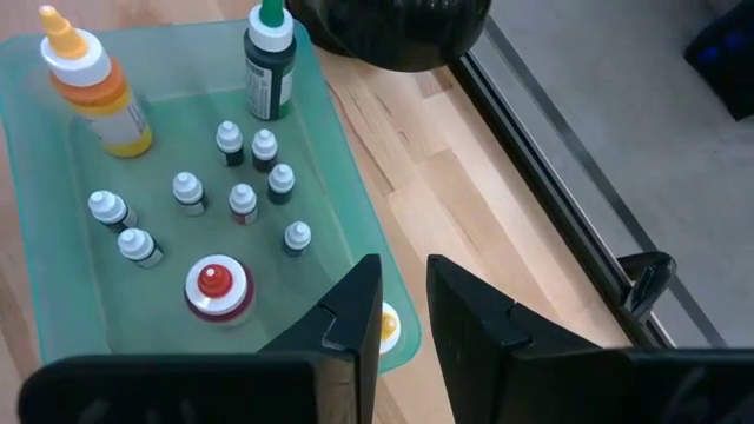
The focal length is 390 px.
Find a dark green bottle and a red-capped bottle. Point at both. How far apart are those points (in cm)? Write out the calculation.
Dark green bottle: at (270, 67), depth: about 25.6 cm
Red-capped bottle: at (217, 286), depth: about 17.3 cm
Gap across the image: about 13.0 cm
Depth gap = 25.6 - 17.3 = 8.3 cm
Distance = sqrt(gap across the image^2 + depth gap^2) = sqrt(13.0^2 + 8.3^2) = 15.4 cm
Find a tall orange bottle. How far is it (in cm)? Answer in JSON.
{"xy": [97, 91], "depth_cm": 21.1}
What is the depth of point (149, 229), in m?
0.268
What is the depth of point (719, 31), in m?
1.948
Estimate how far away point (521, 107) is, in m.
1.617
